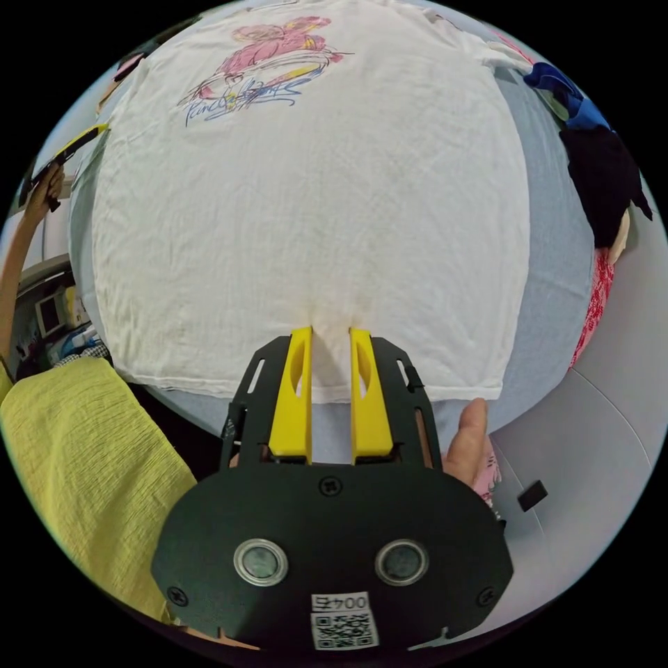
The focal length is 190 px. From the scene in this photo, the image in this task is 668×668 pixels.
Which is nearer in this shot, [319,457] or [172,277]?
[172,277]

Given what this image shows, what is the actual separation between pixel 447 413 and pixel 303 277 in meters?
0.480

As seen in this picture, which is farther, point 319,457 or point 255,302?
point 319,457

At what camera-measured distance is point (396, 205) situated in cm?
25.5

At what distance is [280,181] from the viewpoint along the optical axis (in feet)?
0.787

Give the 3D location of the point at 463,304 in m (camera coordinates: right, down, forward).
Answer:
(0.256, -0.070, 0.321)

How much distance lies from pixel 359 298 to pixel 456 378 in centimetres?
29.9

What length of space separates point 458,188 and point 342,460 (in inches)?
28.16

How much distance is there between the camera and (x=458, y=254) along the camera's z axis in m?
0.283

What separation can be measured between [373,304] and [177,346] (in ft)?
1.436

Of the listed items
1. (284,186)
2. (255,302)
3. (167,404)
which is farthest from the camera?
(167,404)

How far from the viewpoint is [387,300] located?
32.5 cm

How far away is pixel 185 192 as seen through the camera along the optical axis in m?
0.232

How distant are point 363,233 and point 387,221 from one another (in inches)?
1.73

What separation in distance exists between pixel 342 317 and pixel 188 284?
306mm

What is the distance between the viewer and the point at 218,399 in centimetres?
43.0

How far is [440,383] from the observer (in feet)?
1.297

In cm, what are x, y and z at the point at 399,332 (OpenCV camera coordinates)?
(12.7, -1.6, 34.8)

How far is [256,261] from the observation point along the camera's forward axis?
296mm

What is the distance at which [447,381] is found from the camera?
0.394 metres

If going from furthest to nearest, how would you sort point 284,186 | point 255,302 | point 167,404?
point 167,404 → point 255,302 → point 284,186

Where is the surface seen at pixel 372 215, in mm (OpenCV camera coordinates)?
(64, -196, 264)
